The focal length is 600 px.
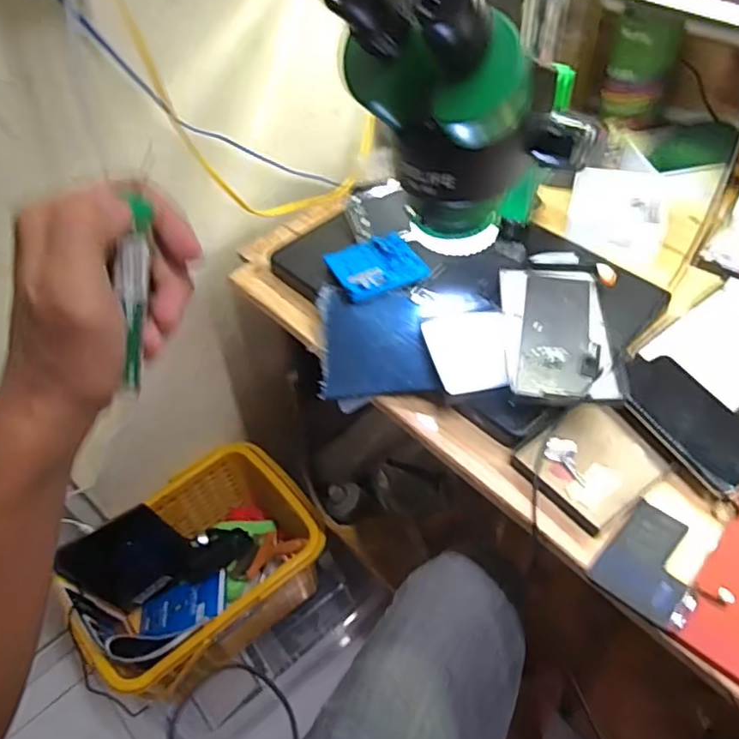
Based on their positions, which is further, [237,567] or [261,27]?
[237,567]

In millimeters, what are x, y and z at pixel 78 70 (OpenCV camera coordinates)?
(-267, -271, 578)

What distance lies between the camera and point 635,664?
0.870 meters

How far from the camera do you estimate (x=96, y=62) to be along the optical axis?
23.01 inches

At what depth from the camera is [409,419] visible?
57.2 centimetres

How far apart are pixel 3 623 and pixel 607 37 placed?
0.868m

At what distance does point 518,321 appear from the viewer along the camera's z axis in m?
0.584

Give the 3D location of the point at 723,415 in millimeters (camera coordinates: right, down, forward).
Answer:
(308, 42, 518)

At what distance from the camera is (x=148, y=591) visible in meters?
0.948

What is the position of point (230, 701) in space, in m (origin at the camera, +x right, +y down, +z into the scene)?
(-0.222, 0.531, 0.915)

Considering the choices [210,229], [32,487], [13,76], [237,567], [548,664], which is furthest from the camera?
[237,567]

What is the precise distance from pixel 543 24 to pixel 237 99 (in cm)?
34.0

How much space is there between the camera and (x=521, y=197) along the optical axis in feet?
1.990

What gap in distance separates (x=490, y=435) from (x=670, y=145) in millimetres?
473

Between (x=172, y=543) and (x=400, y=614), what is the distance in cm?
49.0

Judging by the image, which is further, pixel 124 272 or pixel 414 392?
pixel 414 392

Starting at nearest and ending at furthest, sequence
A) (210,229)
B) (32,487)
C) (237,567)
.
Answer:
(32,487), (210,229), (237,567)

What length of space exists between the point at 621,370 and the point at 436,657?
30.5 centimetres

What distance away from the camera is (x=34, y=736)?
3.148ft

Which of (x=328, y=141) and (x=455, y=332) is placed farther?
(x=328, y=141)

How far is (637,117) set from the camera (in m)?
0.778

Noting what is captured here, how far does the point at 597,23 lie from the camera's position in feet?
2.534

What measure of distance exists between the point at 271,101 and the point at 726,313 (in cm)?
55.6
